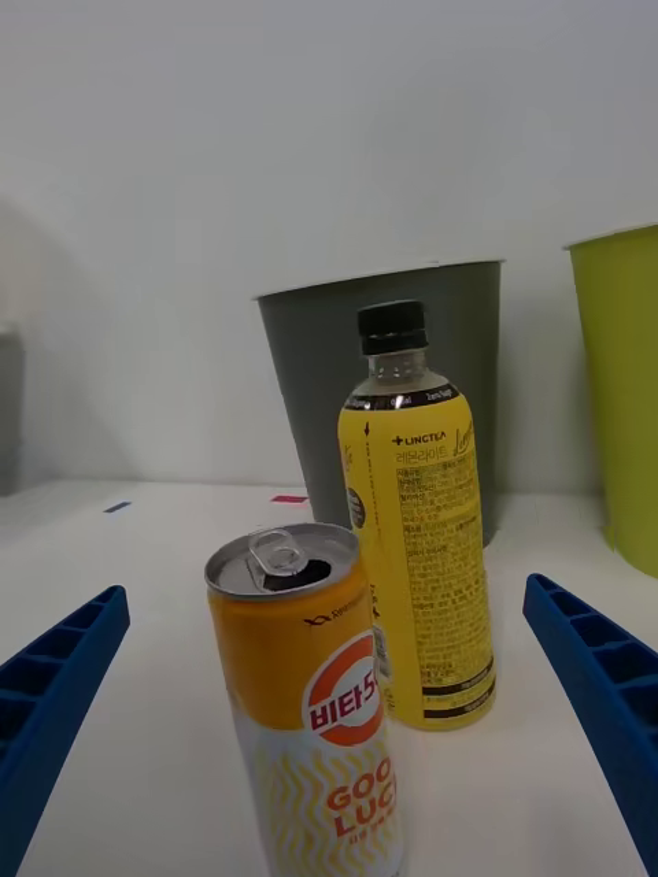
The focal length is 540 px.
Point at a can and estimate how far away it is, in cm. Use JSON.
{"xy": [309, 684], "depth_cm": 15.8}
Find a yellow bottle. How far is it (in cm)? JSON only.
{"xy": [416, 541], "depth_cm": 23.7}
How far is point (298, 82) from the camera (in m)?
0.536
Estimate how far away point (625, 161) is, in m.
0.429
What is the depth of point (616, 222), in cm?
44.6
